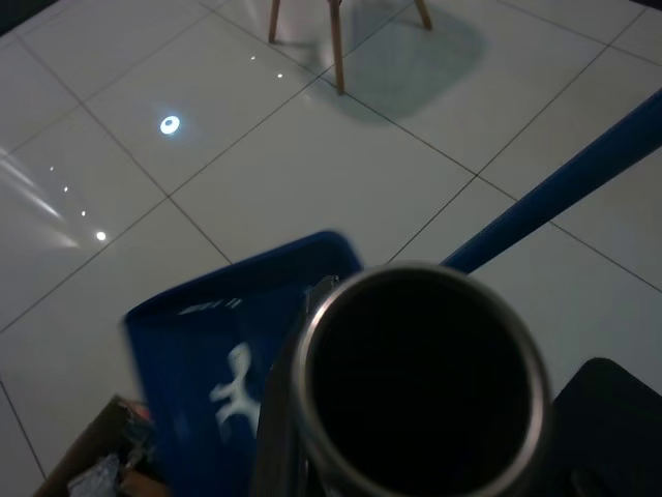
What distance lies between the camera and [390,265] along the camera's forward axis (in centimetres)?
6.3

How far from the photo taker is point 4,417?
0.653m

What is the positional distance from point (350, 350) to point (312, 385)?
0.018m

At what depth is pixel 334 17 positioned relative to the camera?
2.784 feet

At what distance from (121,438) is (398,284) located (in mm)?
596

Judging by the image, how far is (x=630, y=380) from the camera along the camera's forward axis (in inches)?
20.71

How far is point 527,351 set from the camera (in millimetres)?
54

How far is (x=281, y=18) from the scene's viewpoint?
1046 mm

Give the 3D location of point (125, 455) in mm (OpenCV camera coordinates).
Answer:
(-263, 253, 517)

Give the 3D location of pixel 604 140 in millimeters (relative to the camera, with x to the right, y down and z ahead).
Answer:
(82, -34, 124)

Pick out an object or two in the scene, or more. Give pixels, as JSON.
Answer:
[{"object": "pan", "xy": [207, 341]}]

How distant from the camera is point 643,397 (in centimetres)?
51.5

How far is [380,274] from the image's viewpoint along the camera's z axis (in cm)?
6.2
